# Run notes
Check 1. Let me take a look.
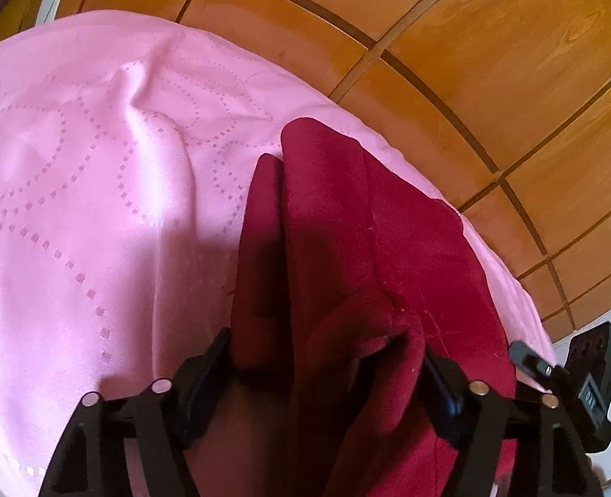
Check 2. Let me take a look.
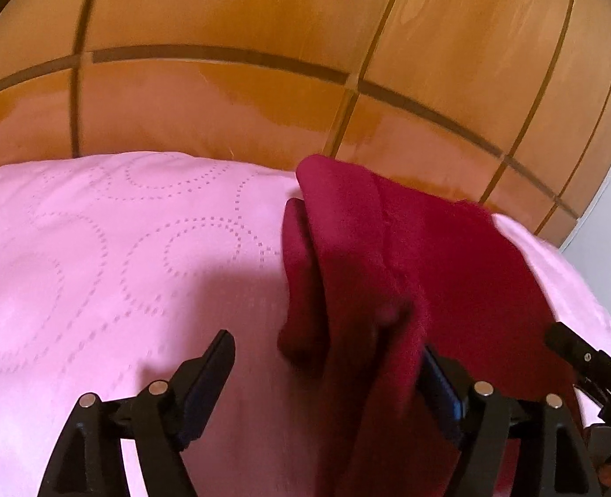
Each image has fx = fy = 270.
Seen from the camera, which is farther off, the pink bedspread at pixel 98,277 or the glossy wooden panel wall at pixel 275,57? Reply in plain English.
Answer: The glossy wooden panel wall lies farther out.
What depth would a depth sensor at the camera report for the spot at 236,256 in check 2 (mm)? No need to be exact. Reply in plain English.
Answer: Its depth is about 187 mm.
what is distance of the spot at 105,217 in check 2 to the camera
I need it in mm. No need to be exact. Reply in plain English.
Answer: 180 mm from the camera.
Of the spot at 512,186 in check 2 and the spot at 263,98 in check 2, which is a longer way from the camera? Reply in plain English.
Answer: The spot at 512,186 in check 2, it's more distant.
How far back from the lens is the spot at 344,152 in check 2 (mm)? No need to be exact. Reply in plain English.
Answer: 398 mm.
